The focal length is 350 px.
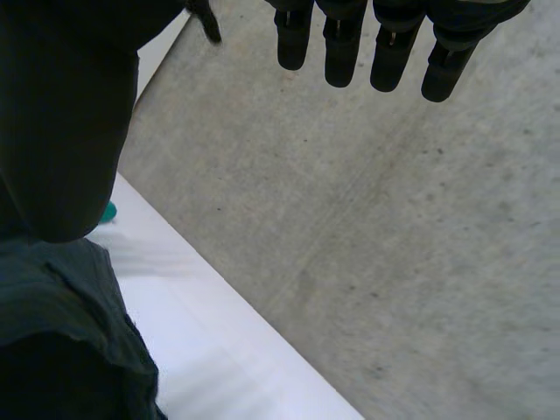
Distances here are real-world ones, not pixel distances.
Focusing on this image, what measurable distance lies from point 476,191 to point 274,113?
0.395 m

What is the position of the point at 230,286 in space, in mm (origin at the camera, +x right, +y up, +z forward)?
(-92, -157, 682)

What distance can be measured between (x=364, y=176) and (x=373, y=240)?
114 millimetres

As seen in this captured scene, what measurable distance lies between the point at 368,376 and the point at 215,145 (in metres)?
0.534

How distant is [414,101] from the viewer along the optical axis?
59.6 centimetres

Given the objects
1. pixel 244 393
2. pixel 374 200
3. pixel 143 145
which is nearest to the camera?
pixel 244 393

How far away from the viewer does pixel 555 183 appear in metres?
0.501

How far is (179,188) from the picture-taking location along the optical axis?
0.772 m

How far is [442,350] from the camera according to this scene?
531 mm

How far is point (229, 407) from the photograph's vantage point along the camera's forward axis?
39.9 centimetres

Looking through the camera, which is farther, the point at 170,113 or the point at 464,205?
the point at 170,113

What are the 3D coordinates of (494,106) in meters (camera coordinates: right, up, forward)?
(0.348, 0.161, 0.546)

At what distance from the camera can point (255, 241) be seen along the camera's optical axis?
681 mm

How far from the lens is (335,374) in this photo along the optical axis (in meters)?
0.590

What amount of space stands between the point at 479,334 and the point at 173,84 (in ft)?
2.611

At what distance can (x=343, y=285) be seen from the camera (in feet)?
1.979

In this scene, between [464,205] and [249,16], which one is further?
[249,16]

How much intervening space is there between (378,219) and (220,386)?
361mm

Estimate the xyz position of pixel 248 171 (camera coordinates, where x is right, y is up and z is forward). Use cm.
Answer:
(-5.7, 7.2, 70.8)

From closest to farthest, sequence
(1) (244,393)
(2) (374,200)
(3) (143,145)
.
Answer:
(1) (244,393) < (2) (374,200) < (3) (143,145)

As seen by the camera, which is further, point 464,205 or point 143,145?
point 143,145

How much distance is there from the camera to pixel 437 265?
1.802 feet

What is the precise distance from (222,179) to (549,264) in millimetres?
577
